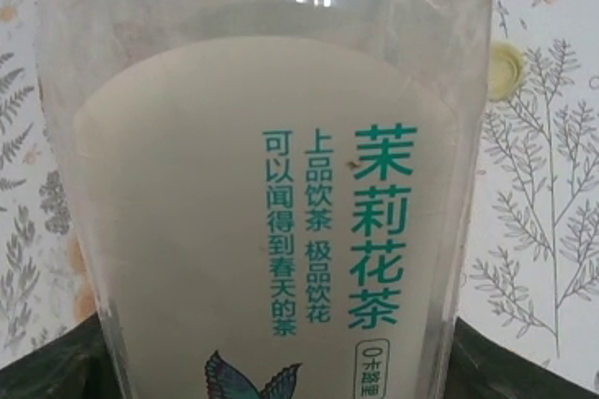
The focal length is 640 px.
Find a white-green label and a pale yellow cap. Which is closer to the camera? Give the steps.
White-green label: at (267, 234), depth ≈ 7.6 cm
Pale yellow cap: at (504, 71), depth ≈ 35.9 cm
Depths: 7.6 < 35.9
Closer: white-green label
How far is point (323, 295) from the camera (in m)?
0.081
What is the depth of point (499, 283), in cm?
34.9
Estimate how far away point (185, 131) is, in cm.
7.0
